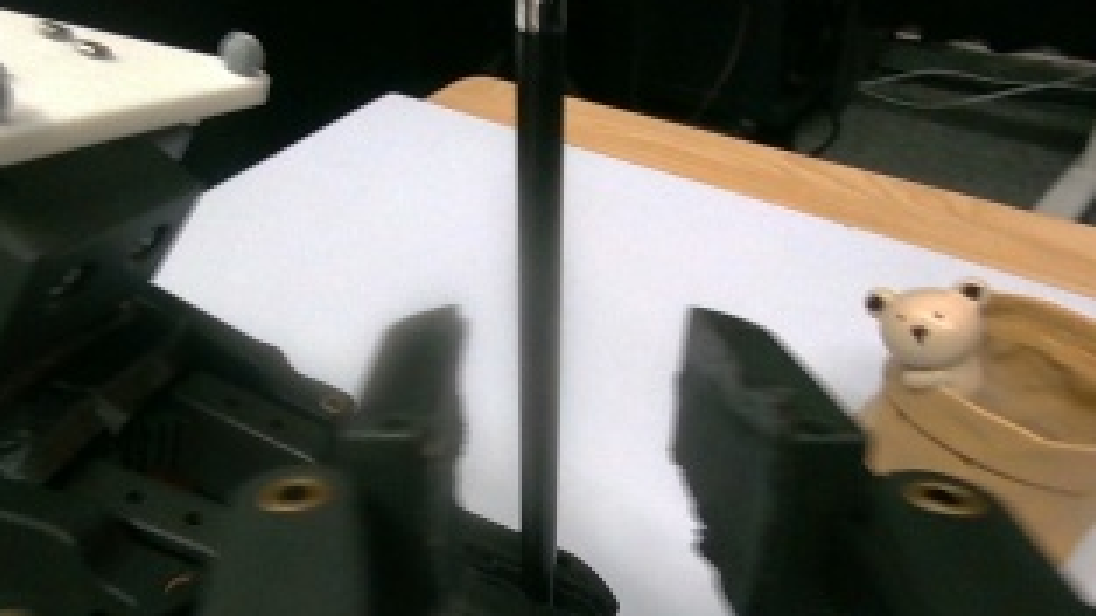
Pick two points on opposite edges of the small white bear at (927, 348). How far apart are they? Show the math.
True size ≈ 3.1 cm
Endpoints: (927, 288), (927, 386)
Size in the image = 386 - 288 = 98 px
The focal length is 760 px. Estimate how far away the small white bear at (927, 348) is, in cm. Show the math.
Distance from the camera = focal length * true size / size in the image = 760 * 3.1 / 98 = 24.0 cm
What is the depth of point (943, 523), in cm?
6.7
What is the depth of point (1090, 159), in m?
1.420
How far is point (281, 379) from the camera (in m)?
0.163
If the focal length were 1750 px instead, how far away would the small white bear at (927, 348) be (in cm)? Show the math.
Distance from the camera = focal length * true size / size in the image = 1750 * 3.1 / 98 = 55.4 cm
